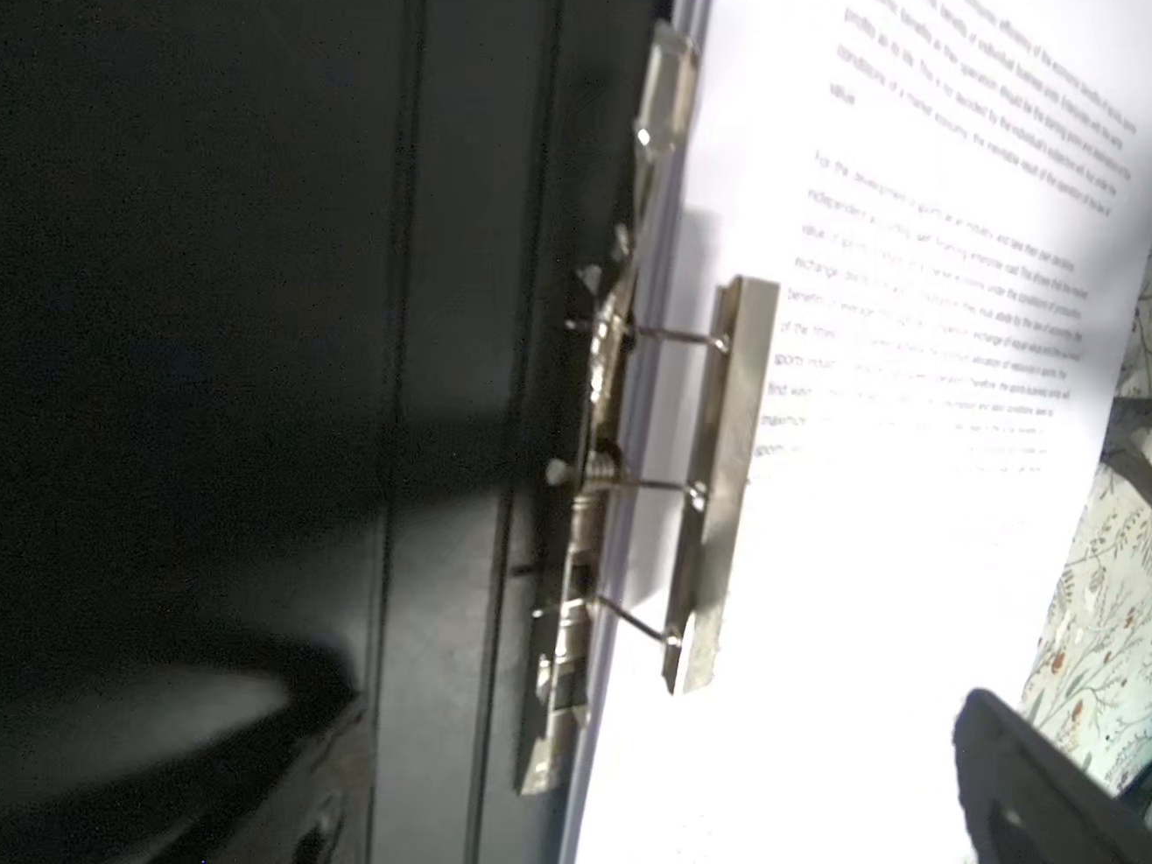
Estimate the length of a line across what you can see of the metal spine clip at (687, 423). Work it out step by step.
Real size ≈ 3.0 cm
Opposite edges: (582, 406), (754, 434)
Apparent size = √((754 − 582)² + (434 − 406)²) = 174 px
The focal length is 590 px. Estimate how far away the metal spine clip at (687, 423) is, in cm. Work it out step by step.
Depth = focal length × real size / apparent size = 590 × 3.0 / 174 = 10.2 cm
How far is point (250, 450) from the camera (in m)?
0.081
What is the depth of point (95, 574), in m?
0.075
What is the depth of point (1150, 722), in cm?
39.2
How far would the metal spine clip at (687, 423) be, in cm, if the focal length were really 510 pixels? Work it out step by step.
Depth = focal length × real size / apparent size = 510 × 3.0 / 174 = 8.8 cm
